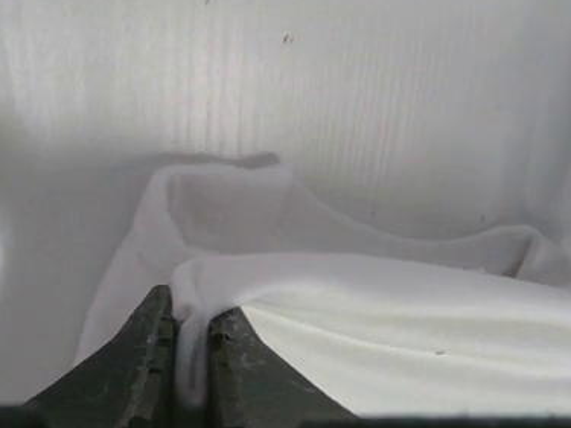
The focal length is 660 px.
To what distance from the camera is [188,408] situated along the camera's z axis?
11.3 centimetres

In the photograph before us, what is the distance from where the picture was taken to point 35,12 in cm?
14.9

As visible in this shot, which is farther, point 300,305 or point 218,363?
point 300,305

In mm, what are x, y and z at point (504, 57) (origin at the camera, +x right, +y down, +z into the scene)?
(80, -58, 254)

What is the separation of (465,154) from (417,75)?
44mm

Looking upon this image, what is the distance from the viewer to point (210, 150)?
190mm

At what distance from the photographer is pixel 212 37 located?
17.9cm

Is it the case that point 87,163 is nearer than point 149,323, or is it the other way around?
point 149,323

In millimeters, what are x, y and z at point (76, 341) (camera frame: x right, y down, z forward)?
(-61, 37, 184)

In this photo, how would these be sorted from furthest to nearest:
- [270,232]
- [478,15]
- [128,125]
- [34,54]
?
[478,15] → [270,232] → [128,125] → [34,54]

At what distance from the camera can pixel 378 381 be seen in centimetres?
19.0

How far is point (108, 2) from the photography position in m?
0.16

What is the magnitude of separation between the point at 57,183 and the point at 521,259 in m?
0.21

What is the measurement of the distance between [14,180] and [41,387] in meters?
0.06

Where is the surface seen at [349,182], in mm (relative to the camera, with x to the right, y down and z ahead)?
(21, -11, 228)

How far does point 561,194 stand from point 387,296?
0.17m

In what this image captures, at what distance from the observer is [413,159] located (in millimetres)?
243

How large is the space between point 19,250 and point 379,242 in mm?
131

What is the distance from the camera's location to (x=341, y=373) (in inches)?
7.16

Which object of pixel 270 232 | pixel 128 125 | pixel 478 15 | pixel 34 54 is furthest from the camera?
pixel 478 15

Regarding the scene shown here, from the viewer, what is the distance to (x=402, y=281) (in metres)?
0.18

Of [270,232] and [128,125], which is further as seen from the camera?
[270,232]

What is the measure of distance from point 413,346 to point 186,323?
8.2 centimetres
